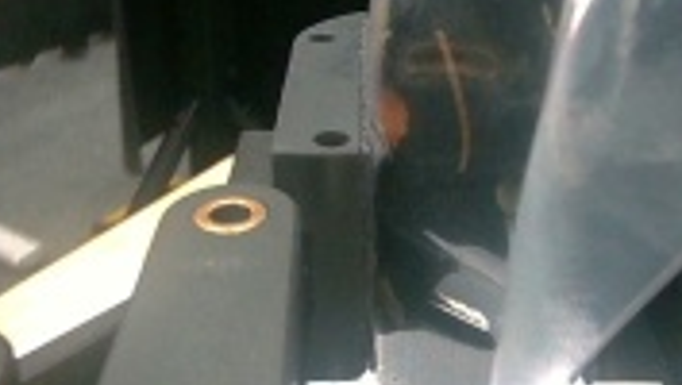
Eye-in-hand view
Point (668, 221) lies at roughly 6.7 centimetres from the camera.
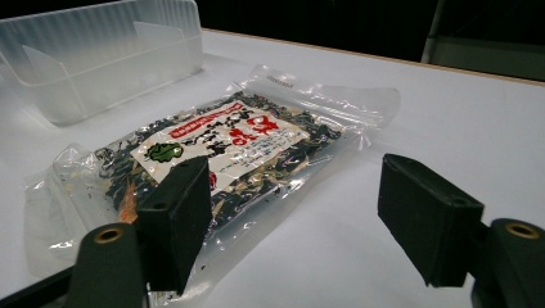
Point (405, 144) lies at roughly 24.7 centimetres from the camera.
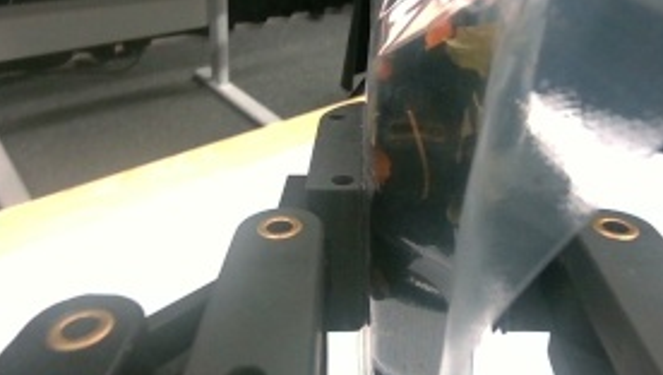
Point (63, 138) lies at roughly 163.9 centimetres from the camera.
